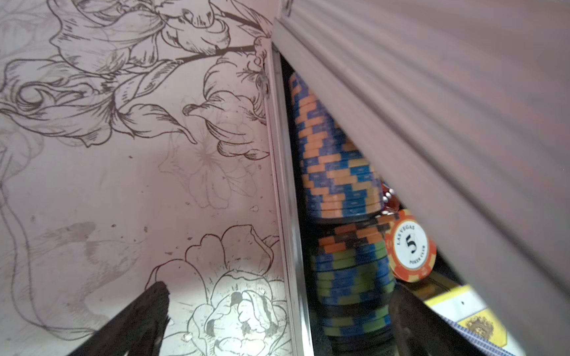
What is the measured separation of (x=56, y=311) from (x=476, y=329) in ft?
0.773

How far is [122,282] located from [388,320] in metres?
0.132

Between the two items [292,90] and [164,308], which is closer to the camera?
[164,308]

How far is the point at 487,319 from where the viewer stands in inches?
5.86

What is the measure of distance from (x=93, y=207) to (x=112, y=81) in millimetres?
63

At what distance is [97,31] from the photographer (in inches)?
4.47

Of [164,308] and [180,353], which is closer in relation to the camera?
[164,308]

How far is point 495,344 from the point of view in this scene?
14.9 centimetres

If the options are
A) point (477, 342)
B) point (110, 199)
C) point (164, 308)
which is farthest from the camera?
point (477, 342)

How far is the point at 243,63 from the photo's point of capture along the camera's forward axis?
13.7 centimetres

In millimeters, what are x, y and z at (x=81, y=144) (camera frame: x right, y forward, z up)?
(-103, 109, 16)

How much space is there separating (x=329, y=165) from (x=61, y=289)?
14.1 cm

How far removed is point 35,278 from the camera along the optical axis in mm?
102

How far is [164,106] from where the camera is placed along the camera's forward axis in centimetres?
12.2

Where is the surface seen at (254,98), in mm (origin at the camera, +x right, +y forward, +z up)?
(-19, 138, 47)

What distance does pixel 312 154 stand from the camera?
109 millimetres

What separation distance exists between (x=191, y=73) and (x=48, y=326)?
137 mm

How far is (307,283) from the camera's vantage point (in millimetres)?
120

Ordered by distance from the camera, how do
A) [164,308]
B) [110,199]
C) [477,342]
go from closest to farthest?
[164,308], [110,199], [477,342]

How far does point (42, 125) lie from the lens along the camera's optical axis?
104 mm

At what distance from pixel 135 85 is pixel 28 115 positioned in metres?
0.049

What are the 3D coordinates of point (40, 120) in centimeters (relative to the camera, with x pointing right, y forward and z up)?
(-11.9, 10.4, 2.7)

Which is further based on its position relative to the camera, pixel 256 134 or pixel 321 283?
pixel 256 134
